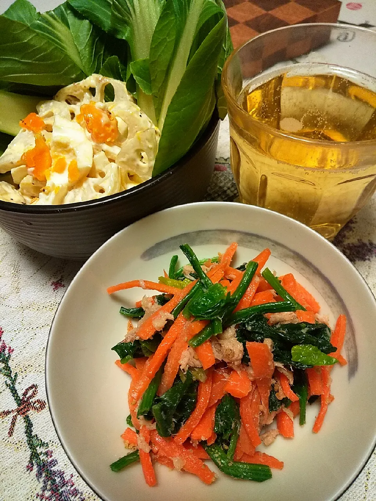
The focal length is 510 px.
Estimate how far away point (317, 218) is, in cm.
28.5
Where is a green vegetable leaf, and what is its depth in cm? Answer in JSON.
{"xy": [189, 101], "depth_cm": 24.1}
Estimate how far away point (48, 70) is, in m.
0.29
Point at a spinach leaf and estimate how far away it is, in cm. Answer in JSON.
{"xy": [174, 406], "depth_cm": 22.8}
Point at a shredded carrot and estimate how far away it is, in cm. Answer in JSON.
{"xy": [158, 357], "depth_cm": 23.3}
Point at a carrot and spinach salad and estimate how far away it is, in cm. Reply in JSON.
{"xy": [221, 366], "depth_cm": 23.7}
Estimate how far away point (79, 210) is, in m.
0.24
